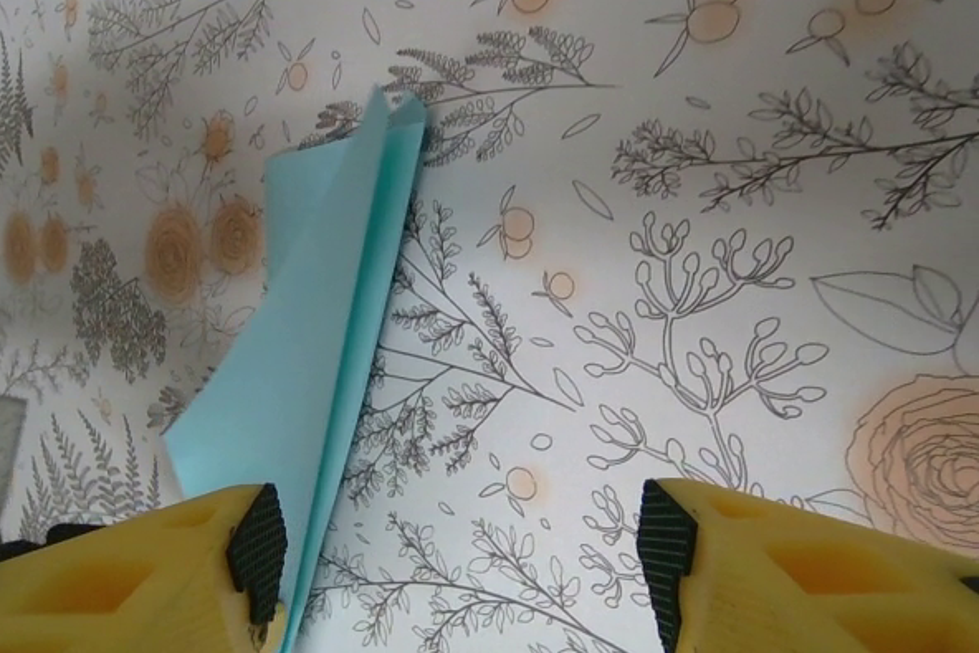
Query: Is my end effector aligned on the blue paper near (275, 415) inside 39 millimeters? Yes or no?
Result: No
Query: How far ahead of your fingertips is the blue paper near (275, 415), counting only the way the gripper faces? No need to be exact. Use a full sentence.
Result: Only counting the approach direction, the blue paper near (275, 415) is forward of the fingertip plane by 102 millimeters.
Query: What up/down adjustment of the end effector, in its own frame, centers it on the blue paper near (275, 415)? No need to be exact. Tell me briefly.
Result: Move 62 millimeters down.
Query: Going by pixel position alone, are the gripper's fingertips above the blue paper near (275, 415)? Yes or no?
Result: No.
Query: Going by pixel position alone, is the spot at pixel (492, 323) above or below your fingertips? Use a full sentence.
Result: In the photo, the spot at pixel (492, 323) is above the fingertips.
